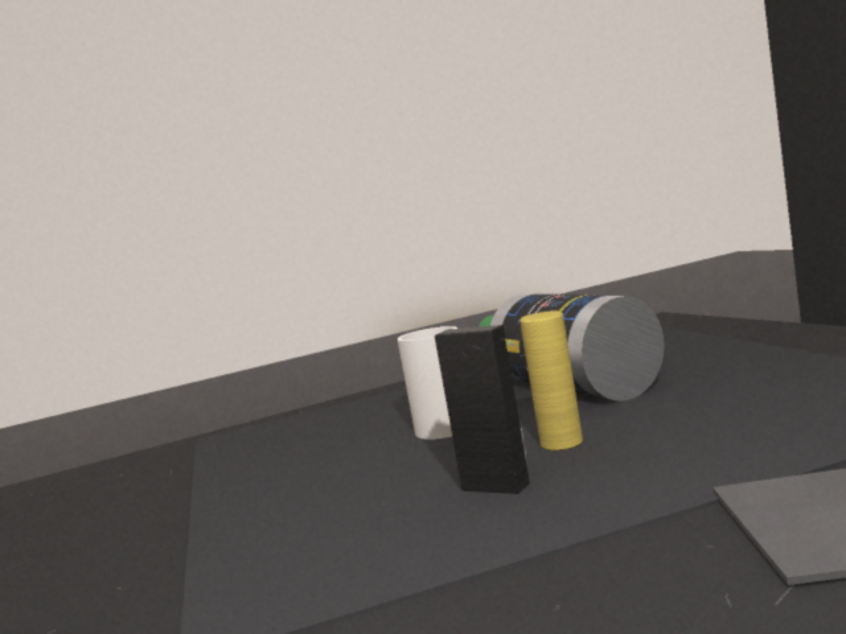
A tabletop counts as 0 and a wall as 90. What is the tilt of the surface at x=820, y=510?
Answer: 0 deg.
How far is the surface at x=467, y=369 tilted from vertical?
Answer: 0 deg.
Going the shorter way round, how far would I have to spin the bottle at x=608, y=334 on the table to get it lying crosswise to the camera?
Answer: 64 deg.
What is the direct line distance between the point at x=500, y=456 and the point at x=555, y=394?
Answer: 0.064 meters.
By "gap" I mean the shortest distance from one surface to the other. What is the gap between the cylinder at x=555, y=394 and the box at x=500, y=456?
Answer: 0.048 meters.
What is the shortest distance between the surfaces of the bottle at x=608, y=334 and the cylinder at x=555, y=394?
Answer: 0.045 meters.
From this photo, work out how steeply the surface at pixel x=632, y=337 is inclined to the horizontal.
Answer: 90 deg.
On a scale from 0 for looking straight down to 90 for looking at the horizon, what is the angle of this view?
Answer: 82 deg.
